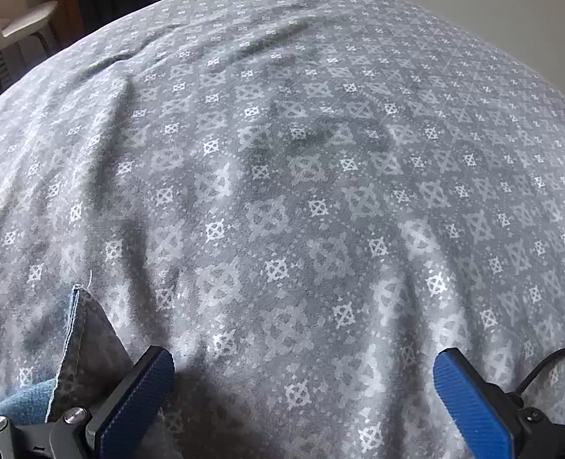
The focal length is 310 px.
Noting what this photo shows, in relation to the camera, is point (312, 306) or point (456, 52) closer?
point (312, 306)

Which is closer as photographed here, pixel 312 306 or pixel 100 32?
pixel 312 306

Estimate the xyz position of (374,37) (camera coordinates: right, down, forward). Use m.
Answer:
(0.100, -0.222, 0.300)

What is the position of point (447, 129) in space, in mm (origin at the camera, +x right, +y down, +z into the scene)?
(129, -82, 216)

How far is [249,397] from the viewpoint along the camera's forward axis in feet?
0.369

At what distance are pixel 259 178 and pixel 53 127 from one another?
0.180 metres

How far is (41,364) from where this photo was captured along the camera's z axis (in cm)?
10.6

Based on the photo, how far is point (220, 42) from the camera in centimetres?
26.1

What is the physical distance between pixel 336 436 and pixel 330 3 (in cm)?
47.1

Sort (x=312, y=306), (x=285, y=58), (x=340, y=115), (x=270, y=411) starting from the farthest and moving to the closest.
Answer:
(x=285, y=58)
(x=340, y=115)
(x=312, y=306)
(x=270, y=411)

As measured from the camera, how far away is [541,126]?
25.7 cm

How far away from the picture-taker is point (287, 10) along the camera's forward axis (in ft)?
1.061

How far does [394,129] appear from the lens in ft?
0.679

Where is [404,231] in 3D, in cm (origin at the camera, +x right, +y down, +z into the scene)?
(6.6, 0.0, 16.1)

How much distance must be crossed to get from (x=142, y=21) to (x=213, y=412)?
449mm

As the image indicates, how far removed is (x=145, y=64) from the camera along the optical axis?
24.3 cm

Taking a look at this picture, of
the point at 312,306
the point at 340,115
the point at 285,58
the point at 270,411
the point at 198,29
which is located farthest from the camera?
the point at 198,29

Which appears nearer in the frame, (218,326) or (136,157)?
(218,326)

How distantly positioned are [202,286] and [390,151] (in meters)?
0.144

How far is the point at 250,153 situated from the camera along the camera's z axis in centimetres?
17.7

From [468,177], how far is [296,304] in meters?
0.154

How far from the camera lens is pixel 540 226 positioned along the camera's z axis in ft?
0.576

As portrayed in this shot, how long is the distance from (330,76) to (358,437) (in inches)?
9.84
